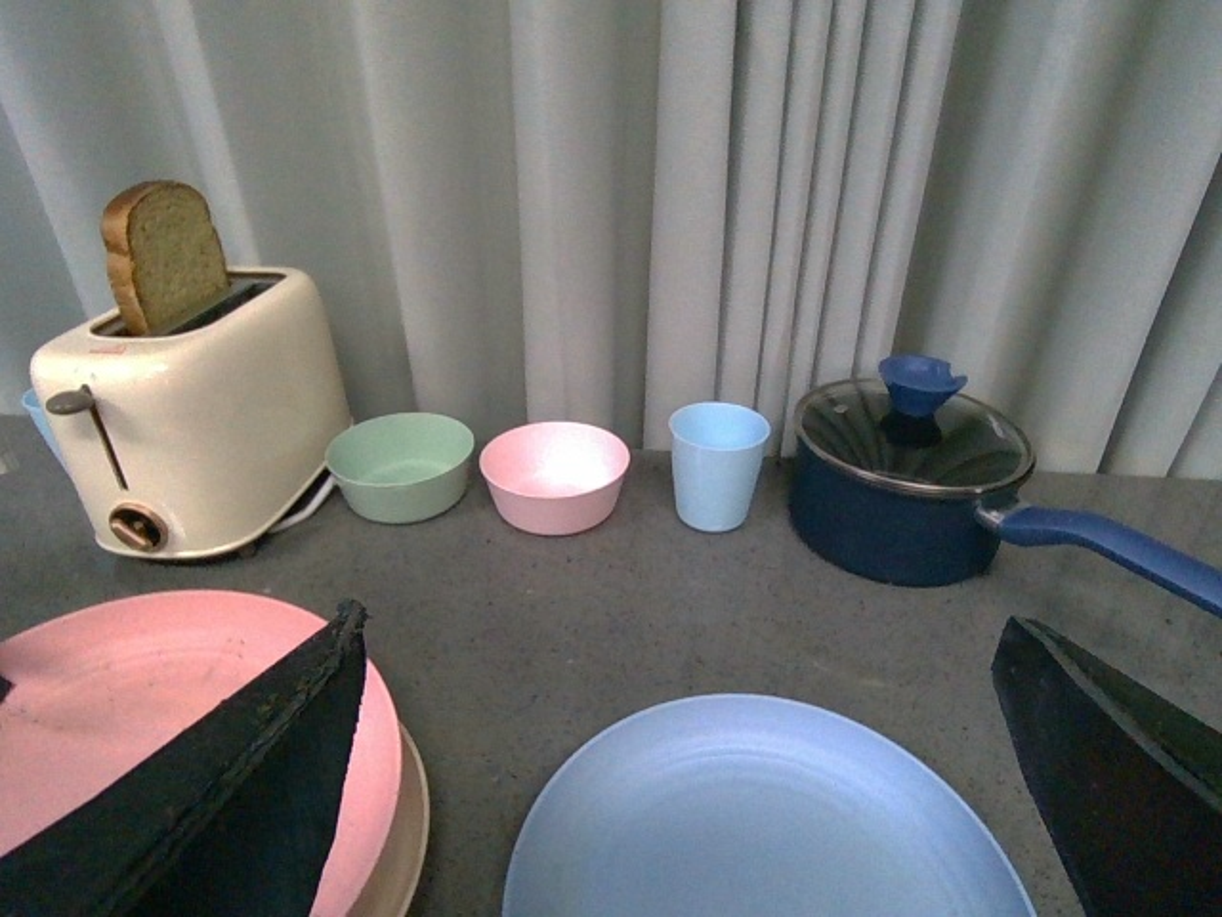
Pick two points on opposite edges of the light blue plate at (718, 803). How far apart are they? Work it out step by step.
Actual size ~ 20.5 cm
Opposite edges: (533, 806), (967, 806)
Size in the image = 967 - 533 = 434 px
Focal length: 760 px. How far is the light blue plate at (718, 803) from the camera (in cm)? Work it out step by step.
Depth = focal length * actual size / size in the image = 760 * 20.5 / 434 = 35.9 cm
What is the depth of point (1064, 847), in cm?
8.8
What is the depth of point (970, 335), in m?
0.64
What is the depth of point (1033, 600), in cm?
52.5
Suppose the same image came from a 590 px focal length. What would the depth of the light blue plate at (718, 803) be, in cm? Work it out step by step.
Depth = focal length * actual size / size in the image = 590 * 20.5 / 434 = 27.9 cm
